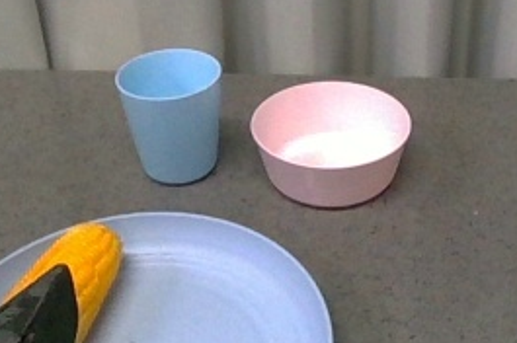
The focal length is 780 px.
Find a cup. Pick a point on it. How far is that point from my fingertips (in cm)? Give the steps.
Where the fingertips would meet: pixel (377, 285), depth ≈ 10.0 cm
Cup: pixel (170, 145), depth ≈ 56.7 cm
Ahead = object depth − fingertip depth = 56.7 − 10.0 = 46.7 cm
Right of the fingertips ≈ -11.4 cm
Down from the fingertips ≈ 0.2 cm
Total distance = √(ahead² + right² + down²) = √(46.7² + (-11.4)² + 0.2²) = 48.1 cm
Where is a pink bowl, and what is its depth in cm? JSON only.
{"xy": [330, 139], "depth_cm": 63.4}
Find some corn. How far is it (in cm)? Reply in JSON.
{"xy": [88, 248], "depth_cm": 46.8}
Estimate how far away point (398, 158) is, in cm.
57.0
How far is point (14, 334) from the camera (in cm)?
8.3
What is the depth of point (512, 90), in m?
0.716
